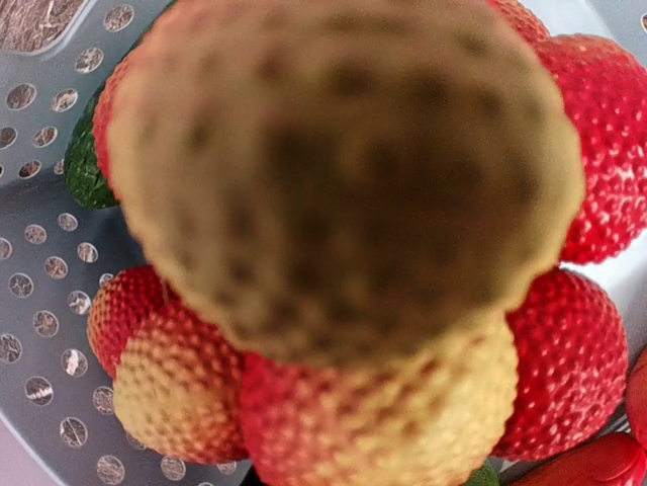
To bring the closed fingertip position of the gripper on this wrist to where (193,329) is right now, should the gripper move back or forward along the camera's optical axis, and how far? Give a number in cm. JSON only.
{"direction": "back", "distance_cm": 4.4}

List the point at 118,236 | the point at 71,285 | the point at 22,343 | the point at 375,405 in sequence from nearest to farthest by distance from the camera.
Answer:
1. the point at 375,405
2. the point at 22,343
3. the point at 71,285
4. the point at 118,236

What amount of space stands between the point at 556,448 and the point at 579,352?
0.057 ft

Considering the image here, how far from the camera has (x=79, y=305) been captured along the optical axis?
9.4 centimetres

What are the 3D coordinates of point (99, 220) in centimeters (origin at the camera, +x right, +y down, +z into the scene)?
(-8.5, -1.0, 11.9)

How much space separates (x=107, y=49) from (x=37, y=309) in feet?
0.257

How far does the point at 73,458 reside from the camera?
64 mm

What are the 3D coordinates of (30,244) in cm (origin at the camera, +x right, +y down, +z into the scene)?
(-9.5, 0.0, 8.9)

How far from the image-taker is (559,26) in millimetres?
77

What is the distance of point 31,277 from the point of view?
8.4cm

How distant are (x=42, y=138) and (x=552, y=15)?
0.541 ft

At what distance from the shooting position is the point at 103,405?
8.1 centimetres

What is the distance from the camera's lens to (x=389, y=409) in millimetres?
34

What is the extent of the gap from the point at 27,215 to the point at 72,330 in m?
0.044

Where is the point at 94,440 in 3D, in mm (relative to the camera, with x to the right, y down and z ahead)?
(-61, 55, 72)

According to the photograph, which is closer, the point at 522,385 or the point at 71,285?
the point at 522,385

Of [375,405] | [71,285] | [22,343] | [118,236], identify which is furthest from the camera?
[118,236]

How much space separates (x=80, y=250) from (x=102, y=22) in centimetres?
7.8

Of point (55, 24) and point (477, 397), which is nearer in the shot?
point (477, 397)

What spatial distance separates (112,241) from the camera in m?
0.120

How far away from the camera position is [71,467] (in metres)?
0.062

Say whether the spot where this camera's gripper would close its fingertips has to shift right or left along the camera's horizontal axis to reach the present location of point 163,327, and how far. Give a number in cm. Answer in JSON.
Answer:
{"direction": "left", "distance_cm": 2.6}

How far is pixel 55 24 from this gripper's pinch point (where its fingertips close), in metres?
0.204

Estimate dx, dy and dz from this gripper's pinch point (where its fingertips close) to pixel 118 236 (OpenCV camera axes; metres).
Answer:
(-0.080, -0.057, 0.031)

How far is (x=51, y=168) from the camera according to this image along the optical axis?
9.3cm

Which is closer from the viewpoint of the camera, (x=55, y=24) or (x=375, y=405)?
(x=375, y=405)
